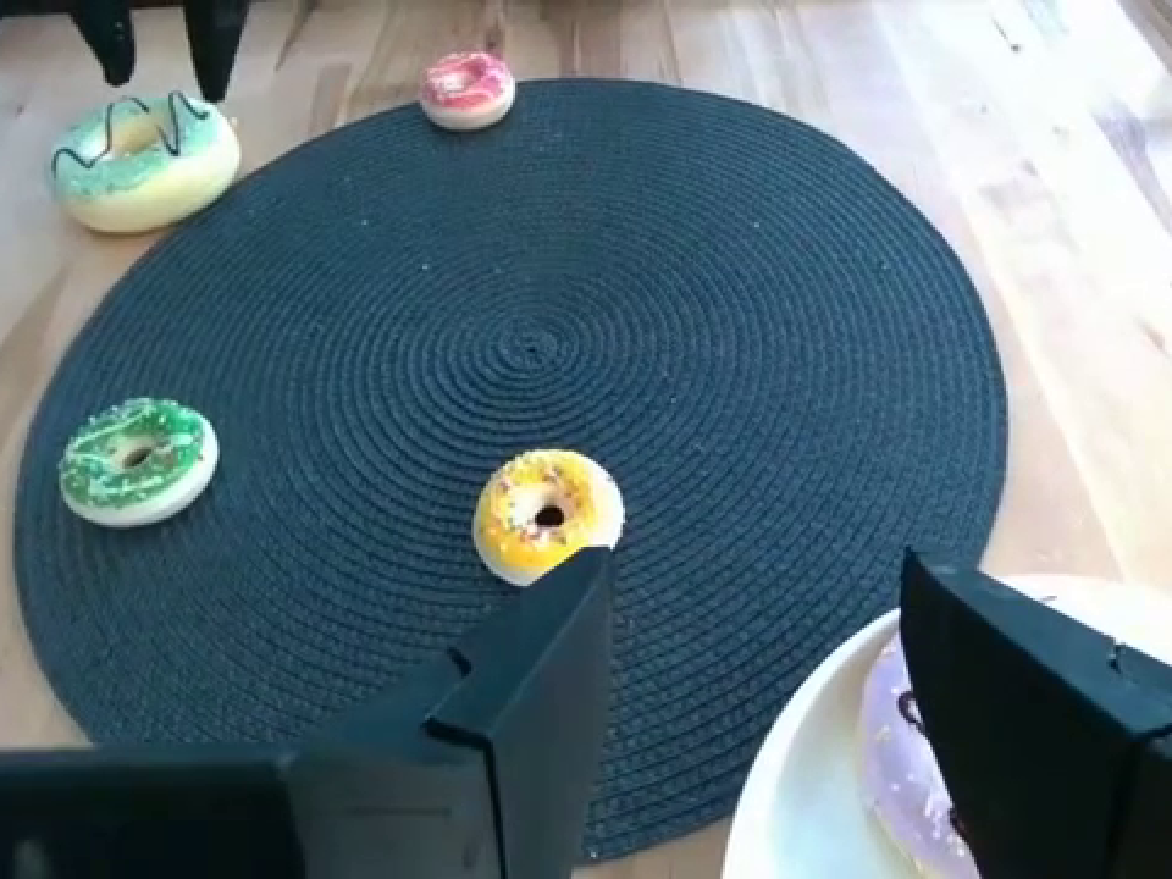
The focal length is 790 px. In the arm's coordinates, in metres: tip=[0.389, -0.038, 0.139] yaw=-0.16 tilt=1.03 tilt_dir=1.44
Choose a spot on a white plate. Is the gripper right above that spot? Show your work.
White plate: at (804, 828)
Where the gripper would land: (747, 809)
Offset right in the picture ≈ 0.016 m
Offset up in the picture ≈ -0.003 m
Picture right, in the arm's axes = (cos(yaw), sin(yaw)) = (cos(-0.16), sin(-0.16)) = (0.987, -0.159)
Picture up, in the arm's axes = (-sin(yaw), cos(yaw)) = (0.159, 0.987)
Move = offset right × picture right + offset up × picture up = 0.016 × (0.987, -0.159) + (-0.003) × (0.159, 0.987) = (0.015, -0.006) m
Goal = tip + move = (0.389, -0.038) + (0.015, -0.006) = (0.404, -0.044) m
Distance to move = √(0.015² + (-0.006)²) = 0.016 m
Lined up (within 0.02 m)? 0.016 < 0.02, so yes
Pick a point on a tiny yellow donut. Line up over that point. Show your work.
Tiny yellow donut: at (548, 509)
Where the gripper would land: (747, 809)
Offset right in the picture ≈ -0.062 m
Offset up in the picture ≈ 0.093 m
Picture right, in the arm's axes = (cos(yaw), sin(yaw)) = (cos(-0.16), sin(-0.16)) = (0.987, -0.159)
Picture up, in the arm's axes = (-sin(yaw), cos(yaw)) = (0.159, 0.987)
Move = offset right × picture right + offset up × picture up = -0.062 × (0.987, -0.159) + 0.093 × (0.159, 0.987) = (-0.046, 0.102) m
Goal = tip + move = (0.389, -0.038) + (-0.046, 0.102) = (0.343, 0.064) m
Distance to move = √((-0.046)² + 0.102²) = 0.112 m
Lined up to begin with (within 0.02 m)? 0.112 ≥ 0.02, so no
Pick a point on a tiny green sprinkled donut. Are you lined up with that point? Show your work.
Tiny green sprinkled donut: at (142, 455)
Where the gripper would land: (747, 809)
Offset right in the picture ≈ -0.210 m
Offset up in the picture ≈ 0.118 m
Picture right, in the arm's axes = (cos(yaw), sin(yaw)) = (cos(-0.16), sin(-0.16)) = (0.987, -0.159)
Picture up, in the arm's axes = (-sin(yaw), cos(yaw)) = (0.159, 0.987)
Move = offset right × picture right + offset up × picture up = -0.210 × (0.987, -0.159) + 0.118 × (0.159, 0.987) = (-0.189, 0.150) m
Goal = tip + move = (0.389, -0.038) + (-0.189, 0.150) = (0.200, 0.112) m
Distance to move = √((-0.189)² + 0.150²) = 0.241 m
Lined up (within 0.02 m)? 0.241 ≥ 0.02, so no
